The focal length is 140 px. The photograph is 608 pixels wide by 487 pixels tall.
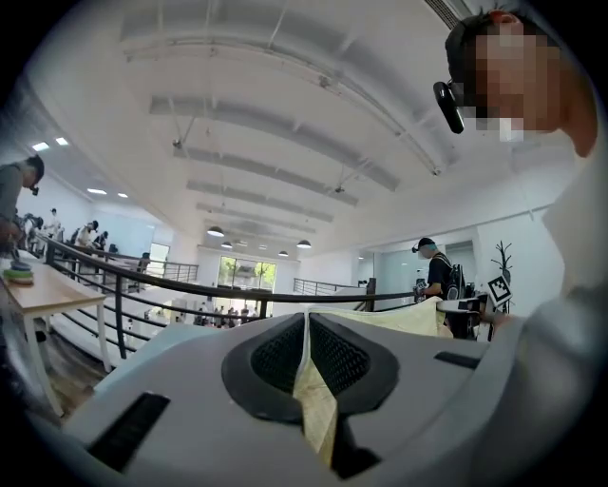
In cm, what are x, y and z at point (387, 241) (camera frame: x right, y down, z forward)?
(237.3, -4.8, 384.7)

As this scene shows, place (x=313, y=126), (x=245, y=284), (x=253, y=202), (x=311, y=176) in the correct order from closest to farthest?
(x=313, y=126)
(x=311, y=176)
(x=253, y=202)
(x=245, y=284)

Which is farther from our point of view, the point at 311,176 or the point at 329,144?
the point at 311,176

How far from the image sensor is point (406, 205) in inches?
135.76

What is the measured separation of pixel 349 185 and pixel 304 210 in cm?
214.7

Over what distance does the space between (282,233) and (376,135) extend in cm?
579.7

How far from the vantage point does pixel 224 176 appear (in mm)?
3860

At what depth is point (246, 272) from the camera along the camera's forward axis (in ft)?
21.920

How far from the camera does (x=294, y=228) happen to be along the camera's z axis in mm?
6664

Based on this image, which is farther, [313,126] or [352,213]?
[352,213]

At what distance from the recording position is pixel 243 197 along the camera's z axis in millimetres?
4755

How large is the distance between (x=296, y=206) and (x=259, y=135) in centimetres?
313.2

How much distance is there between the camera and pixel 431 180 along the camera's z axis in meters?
2.785

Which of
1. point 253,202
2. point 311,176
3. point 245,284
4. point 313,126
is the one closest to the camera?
point 313,126

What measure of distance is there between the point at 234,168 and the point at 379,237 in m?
4.707

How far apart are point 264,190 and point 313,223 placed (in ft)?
8.751

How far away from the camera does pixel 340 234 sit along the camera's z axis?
18.503 ft

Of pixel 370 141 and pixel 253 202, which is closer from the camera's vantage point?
pixel 370 141

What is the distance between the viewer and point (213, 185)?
4296 mm

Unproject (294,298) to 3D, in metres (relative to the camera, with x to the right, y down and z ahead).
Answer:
(-0.110, 0.541, 1.346)

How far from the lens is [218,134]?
7.928ft

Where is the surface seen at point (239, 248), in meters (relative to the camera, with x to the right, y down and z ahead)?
(-3.233, 0.296, 6.740)

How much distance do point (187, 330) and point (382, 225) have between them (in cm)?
473.1
